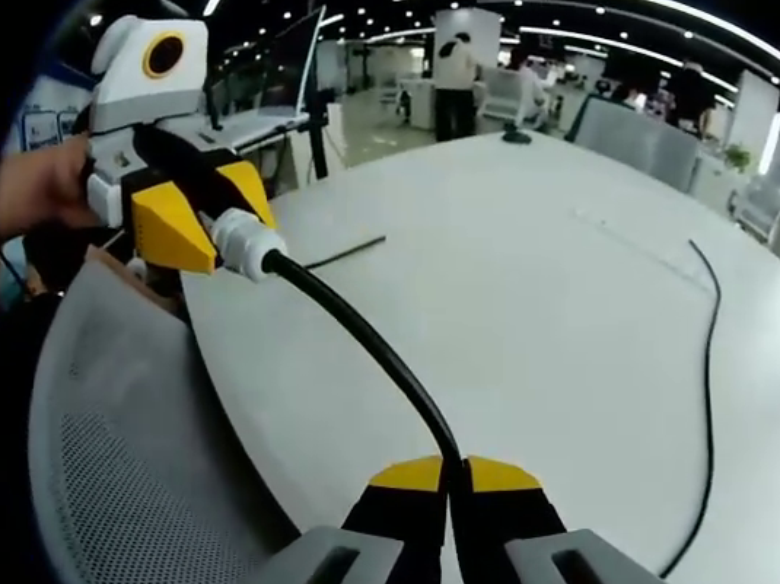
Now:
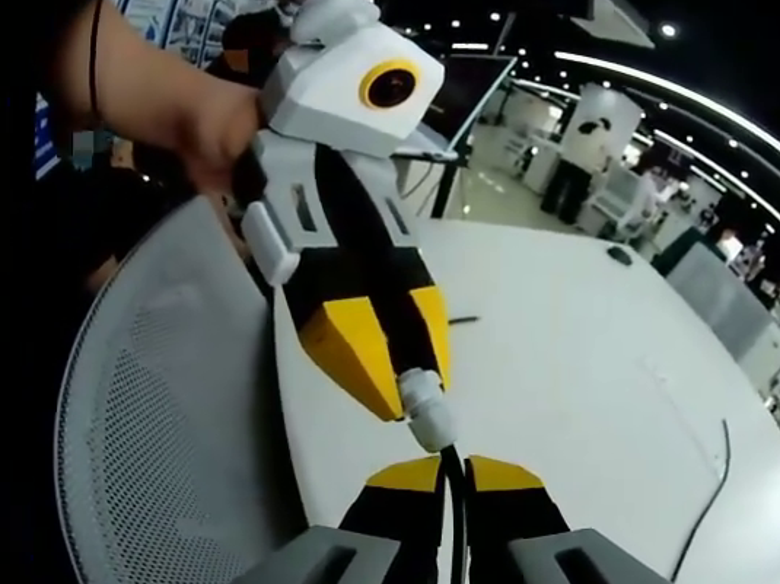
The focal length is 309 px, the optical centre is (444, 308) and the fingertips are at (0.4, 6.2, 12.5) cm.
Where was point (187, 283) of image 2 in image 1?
[106, 334]
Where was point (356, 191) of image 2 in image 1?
[166, 137]
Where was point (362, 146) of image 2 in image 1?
[166, 110]
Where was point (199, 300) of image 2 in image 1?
[123, 345]
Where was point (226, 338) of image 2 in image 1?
[155, 365]
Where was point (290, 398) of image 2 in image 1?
[228, 382]
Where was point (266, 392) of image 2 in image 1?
[206, 396]
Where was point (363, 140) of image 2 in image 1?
[165, 105]
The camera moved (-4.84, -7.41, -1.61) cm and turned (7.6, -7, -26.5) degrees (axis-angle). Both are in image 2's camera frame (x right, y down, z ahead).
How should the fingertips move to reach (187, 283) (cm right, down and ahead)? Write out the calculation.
Match in image 1: (106, 334)
Lens distortion: too large to triangulate
Depth ~ 20.8 cm
Right of the camera ~ -23.3 cm
Down from the camera ~ -2.3 cm
From the fingertips = (right, down, depth) - fingertips = (-23.3, -2.3, 20.8) - (0.4, 6.2, 12.5) = (-23.7, -8.5, 8.3) cm
If I closed now, would that point be between the fingertips? no
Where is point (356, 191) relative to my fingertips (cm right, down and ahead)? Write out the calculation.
Match in image 1: (166, 137)
Lens distortion: too large to triangulate
Depth ~ 13.5 cm
Right of the camera ~ -4.2 cm
Down from the camera ~ -5.6 cm
From the fingertips = (right, down, depth) - fingertips = (-4.2, -5.6, 13.5) - (0.4, 6.2, 12.5) = (-4.6, -11.8, 1.0) cm
If I closed now, would that point be between the fingertips? no
